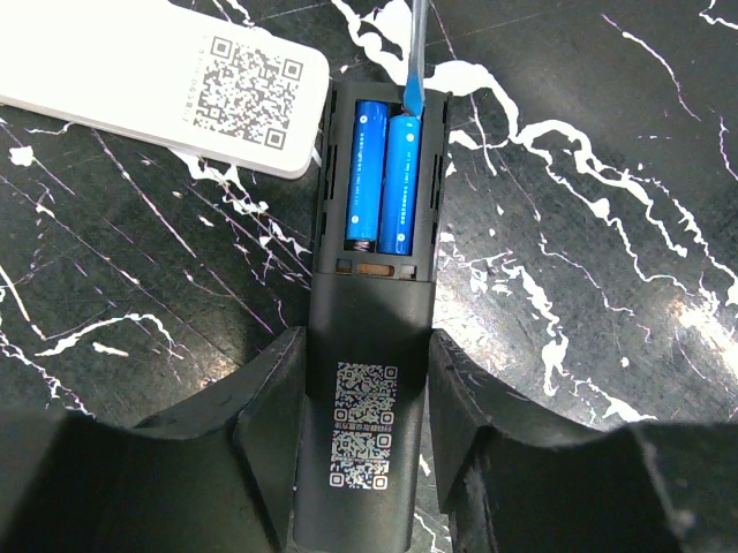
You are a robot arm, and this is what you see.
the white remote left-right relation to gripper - left
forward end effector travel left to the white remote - 4 cm
